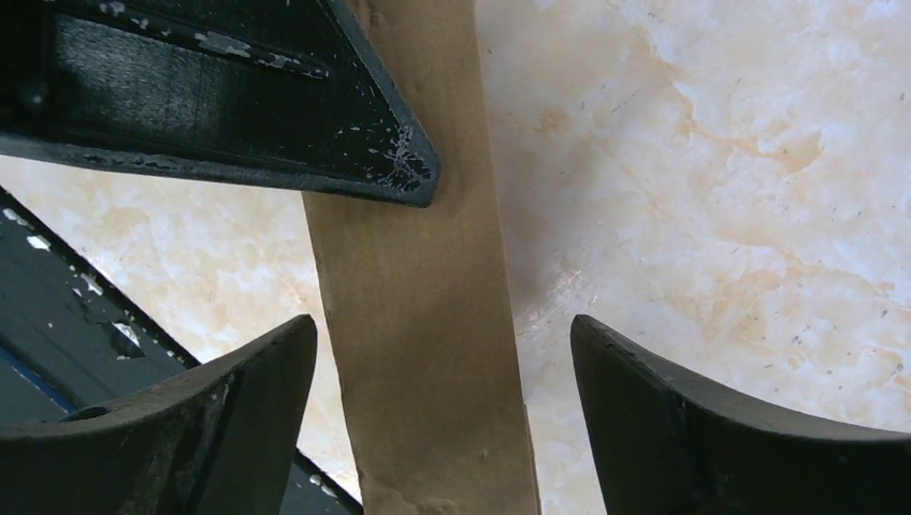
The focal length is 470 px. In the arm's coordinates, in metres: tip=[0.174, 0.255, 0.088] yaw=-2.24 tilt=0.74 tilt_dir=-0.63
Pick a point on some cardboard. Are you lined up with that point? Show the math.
Cardboard: pixel (409, 262)
Spot straight below the gripper: (443, 324)
Error right in the image: about -0.008 m
Error up in the image: about 0.023 m
Image right, in the arm's axes = (cos(yaw), sin(yaw)) = (cos(-2.24), sin(-2.24)) = (-0.620, -0.784)
Image up, in the arm's axes = (-sin(yaw), cos(yaw)) = (0.784, -0.620)
Move = error right * image right + error up * image up = -0.008 * (-0.620, -0.784) + 0.023 * (0.784, -0.620) = (0.023, -0.008) m
Goal = tip + move = (0.174, 0.255) + (0.023, -0.008) = (0.197, 0.247) m
Distance to move = sqrt(0.023^2 + (-0.008)^2) = 0.024 m
Lined up (within 0.02 m)? 0.024 >= 0.02, so no
